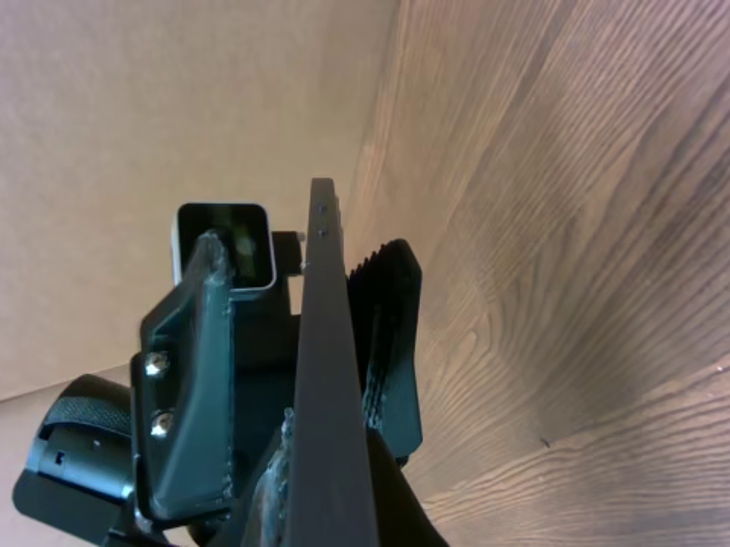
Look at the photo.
How far away does the surface at x=498, y=123 sit from the point where this was shot? Reply in plain English. About 0.380m from the camera.
Which is closer: the surface at x=685, y=420, the surface at x=376, y=85? Reply in plain English. Should be the surface at x=685, y=420.
Compare the depth of the surface at x=5, y=60 and the surface at x=584, y=502; which is closer to the camera? Reply in plain English. The surface at x=5, y=60, it seems.
I'm trying to figure out if the surface at x=8, y=464 or the surface at x=563, y=275 is closer to the camera. Which? Reply in plain English. The surface at x=563, y=275, by the look of it.
